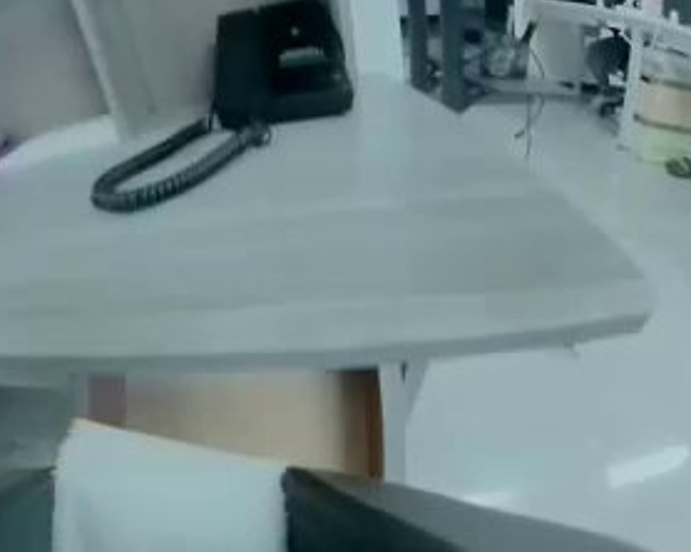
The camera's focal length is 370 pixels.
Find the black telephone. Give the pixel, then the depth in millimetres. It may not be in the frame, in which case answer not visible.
(272, 63), 332 millimeters
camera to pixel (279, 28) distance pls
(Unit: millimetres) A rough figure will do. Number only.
361
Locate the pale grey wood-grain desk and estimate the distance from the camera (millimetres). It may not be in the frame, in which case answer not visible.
(366, 267), 163 millimeters
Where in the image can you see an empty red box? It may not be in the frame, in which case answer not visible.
not visible
